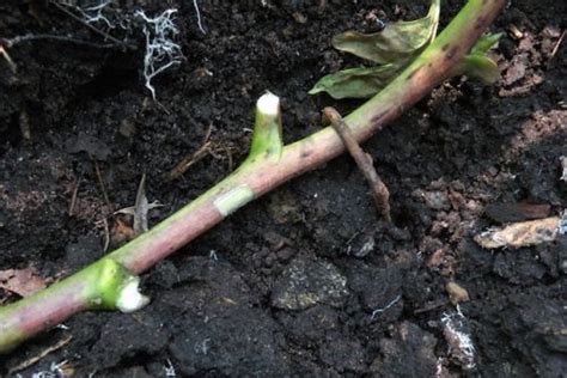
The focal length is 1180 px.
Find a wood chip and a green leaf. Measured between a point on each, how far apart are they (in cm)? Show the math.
Wood chip: at (520, 233), depth: about 34.9 cm
Green leaf: at (355, 81), depth: about 36.7 cm
Difference in the image plane: about 6.7 cm
Depth difference = 36.7 - 34.9 = 1.8 cm
Straight-line distance = sqrt(difference in the image plane^2 + depth difference^2) = sqrt(6.7^2 + 1.8^2) = 6.9 cm
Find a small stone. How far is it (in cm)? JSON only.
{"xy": [309, 285], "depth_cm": 34.2}
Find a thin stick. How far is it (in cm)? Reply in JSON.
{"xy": [361, 163], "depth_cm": 35.3}
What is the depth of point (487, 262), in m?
0.35
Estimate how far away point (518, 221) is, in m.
0.35
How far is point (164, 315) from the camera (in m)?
0.33
